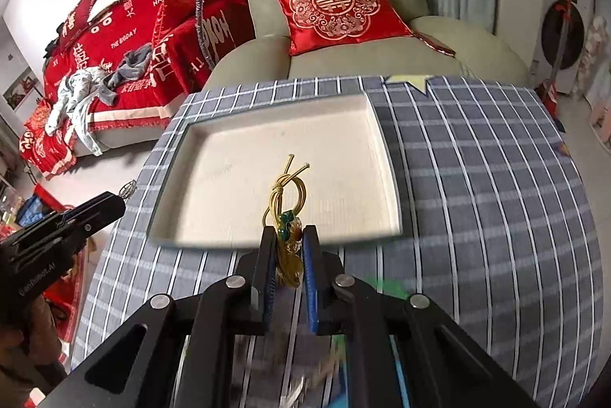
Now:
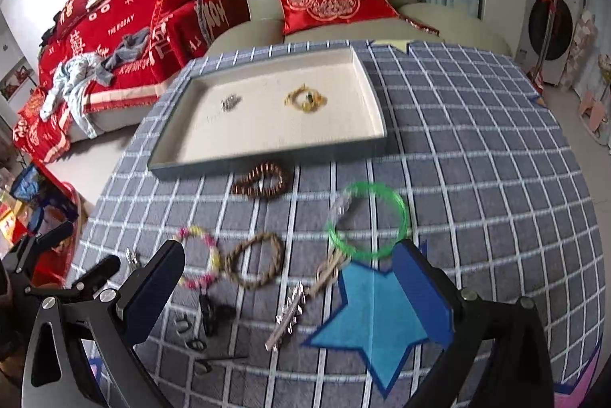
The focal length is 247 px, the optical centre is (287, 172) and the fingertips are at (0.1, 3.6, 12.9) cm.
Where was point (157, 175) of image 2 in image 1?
[158, 243]
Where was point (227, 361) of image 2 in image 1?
out of view
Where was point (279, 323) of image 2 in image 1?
[283, 403]
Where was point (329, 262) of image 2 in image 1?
[332, 355]
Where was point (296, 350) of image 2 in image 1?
out of view
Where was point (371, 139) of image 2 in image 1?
[384, 234]
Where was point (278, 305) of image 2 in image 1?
[282, 389]
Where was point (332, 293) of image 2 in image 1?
[332, 382]
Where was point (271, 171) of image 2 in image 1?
[277, 255]
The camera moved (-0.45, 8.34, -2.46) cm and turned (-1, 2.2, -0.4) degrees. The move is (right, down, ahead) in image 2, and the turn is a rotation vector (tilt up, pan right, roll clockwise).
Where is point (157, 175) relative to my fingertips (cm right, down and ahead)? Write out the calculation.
Match in image 1: (158, 243)
Lens distortion: too large to triangulate
Depth by eye ≈ 29.4 cm
Right of the camera ≈ -17.1 cm
Down from the camera ≈ 0.5 cm
Offset = (right, down, depth) - fingertips = (-17.1, 0.5, 29.4) - (0.1, 3.6, 12.9) = (-17.2, -3.1, 16.5) cm
Between the fingers? no
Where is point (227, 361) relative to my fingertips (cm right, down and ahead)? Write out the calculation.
Match in image 1: out of view, so can't triangulate
Depth by eye ≈ 16.4 cm
Right of the camera ≈ -5.2 cm
Down from the camera ≈ 16.4 cm
Offset = (right, down, depth) - fingertips = (-5.2, 16.4, 16.4) - (0.1, 3.6, 12.9) = (-5.3, 12.8, 3.5) cm
Between the fingers? no
